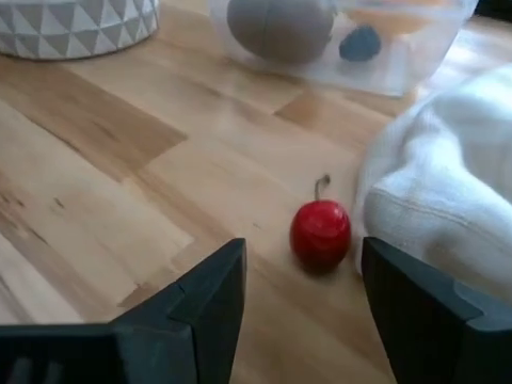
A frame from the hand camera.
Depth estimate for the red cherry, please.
11.3 centimetres
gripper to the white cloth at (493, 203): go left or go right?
Right
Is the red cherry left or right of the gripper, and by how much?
Right 0.4 centimetres
